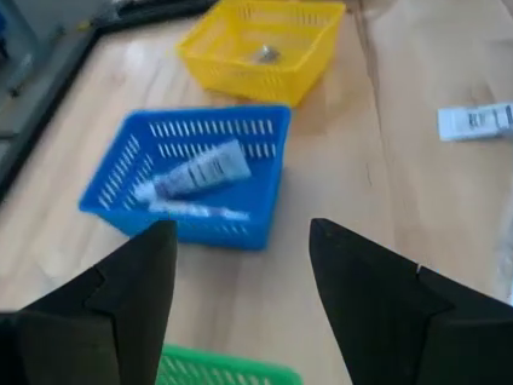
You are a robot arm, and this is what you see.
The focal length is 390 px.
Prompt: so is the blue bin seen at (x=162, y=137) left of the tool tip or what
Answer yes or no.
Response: yes

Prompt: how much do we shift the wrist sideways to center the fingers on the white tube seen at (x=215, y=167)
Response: It comes to 0.6 centimeters left.

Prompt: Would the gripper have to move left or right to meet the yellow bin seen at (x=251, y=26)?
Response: The yellow bin seen at (x=251, y=26)? right.

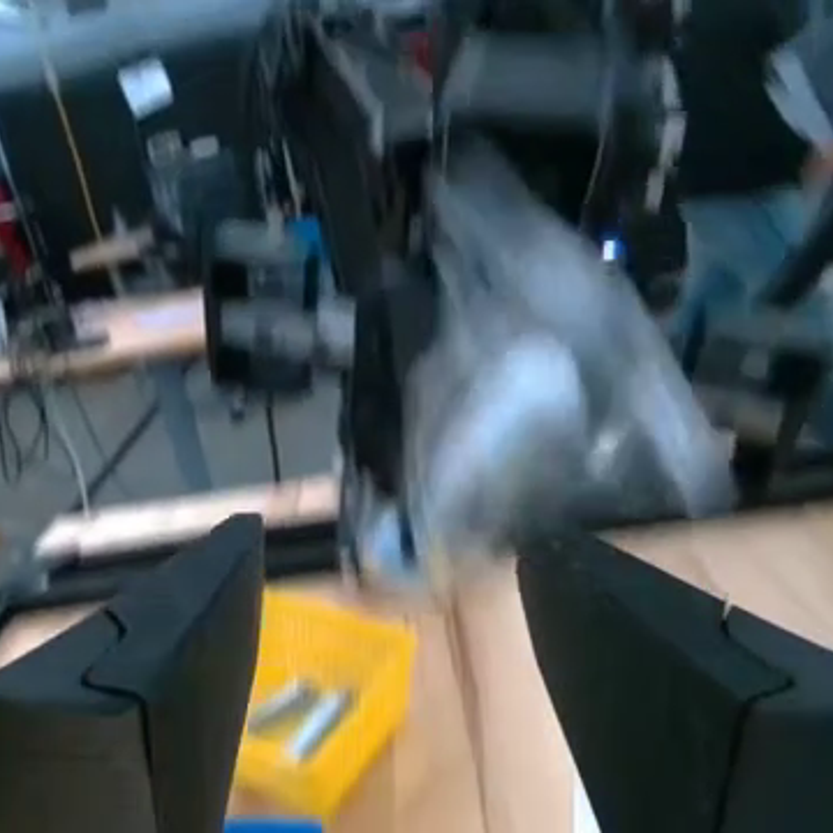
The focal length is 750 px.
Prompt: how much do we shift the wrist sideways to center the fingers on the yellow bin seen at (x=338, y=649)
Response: It comes to 0.4 centimeters left.

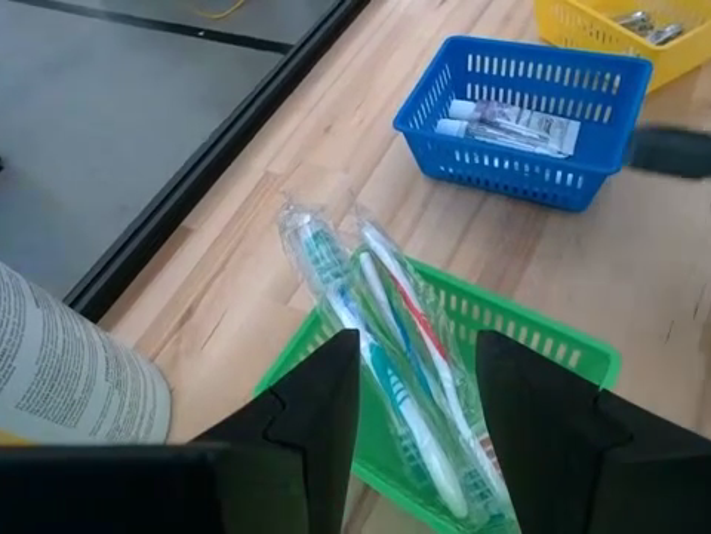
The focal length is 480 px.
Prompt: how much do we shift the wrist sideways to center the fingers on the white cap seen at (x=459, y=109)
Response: It comes to 5.6 centimeters right.

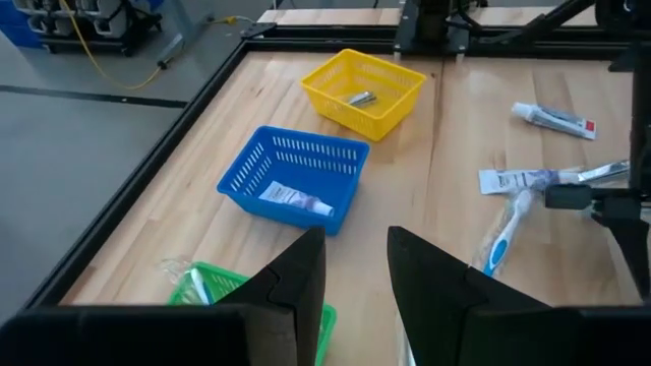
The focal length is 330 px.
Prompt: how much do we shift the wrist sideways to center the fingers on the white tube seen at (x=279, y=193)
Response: It comes to 7.3 centimeters left.

